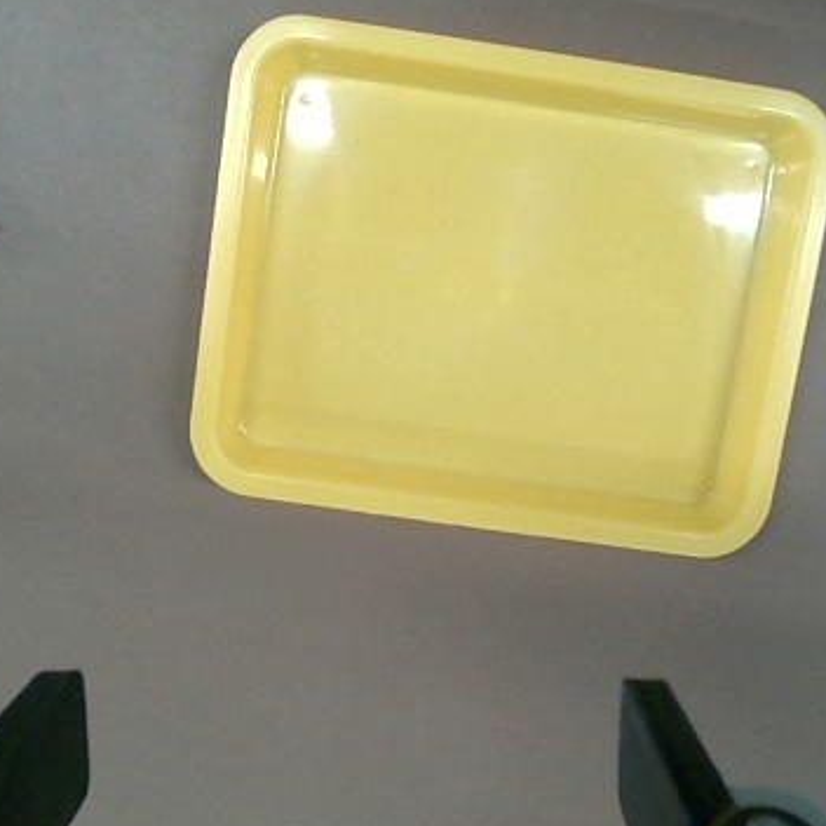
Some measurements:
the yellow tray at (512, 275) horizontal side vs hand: right
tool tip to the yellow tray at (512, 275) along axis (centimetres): 38
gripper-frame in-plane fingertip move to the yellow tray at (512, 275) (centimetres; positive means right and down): 7, -7
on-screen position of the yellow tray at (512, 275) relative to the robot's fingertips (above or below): above
